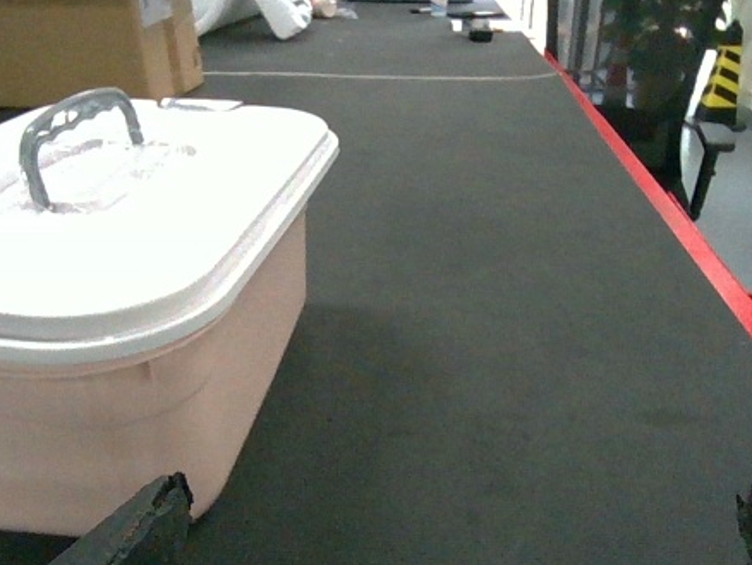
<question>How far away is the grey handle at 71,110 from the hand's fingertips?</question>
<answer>It measures 370 mm.</answer>
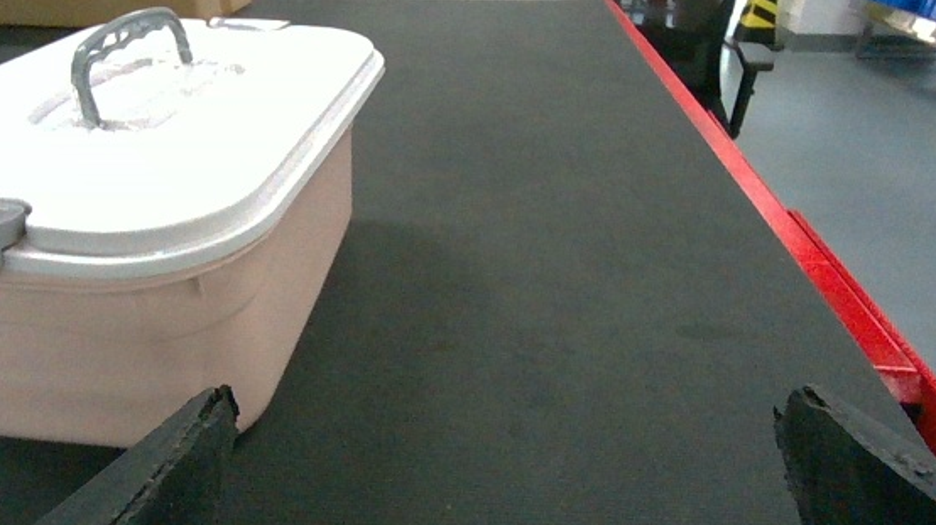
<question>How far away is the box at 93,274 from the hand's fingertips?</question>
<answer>It measures 215 mm.</answer>
